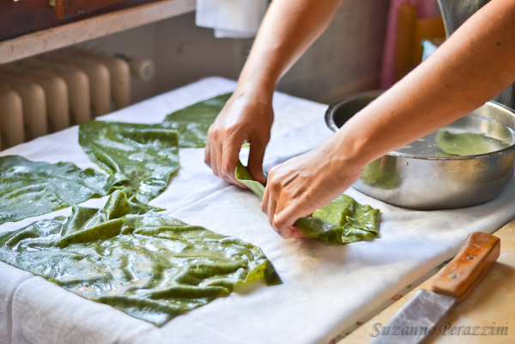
Need depth of the wooden knife handle from the camera. [feet] Return JSON.
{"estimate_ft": 3.7}

Estimate depth: the green dough scrap at <329, 217>. [feet] Return JSON.
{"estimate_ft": 4.3}

What is the length of the green dough scrap at <329, 217> at its widest or tallest, whichever is longer? [feet] Return JSON.
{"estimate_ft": 0.7}

